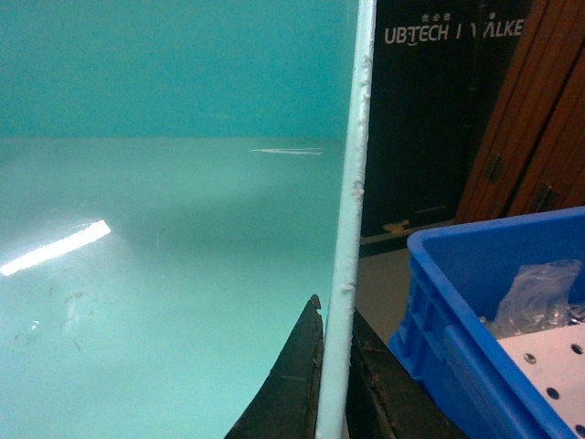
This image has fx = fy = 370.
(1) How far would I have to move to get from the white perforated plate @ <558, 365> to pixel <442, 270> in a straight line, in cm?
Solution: Approximately 17.0cm.
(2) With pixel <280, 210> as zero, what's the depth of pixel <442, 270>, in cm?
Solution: About 24.2cm further away.
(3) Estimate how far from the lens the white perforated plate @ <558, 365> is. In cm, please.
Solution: 41.9cm or so.
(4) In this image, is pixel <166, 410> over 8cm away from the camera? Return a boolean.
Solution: true
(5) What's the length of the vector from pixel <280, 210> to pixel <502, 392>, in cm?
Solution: That's roughly 21.6cm.
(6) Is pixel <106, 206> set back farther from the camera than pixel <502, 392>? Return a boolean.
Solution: false
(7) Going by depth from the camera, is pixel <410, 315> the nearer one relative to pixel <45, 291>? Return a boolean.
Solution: false
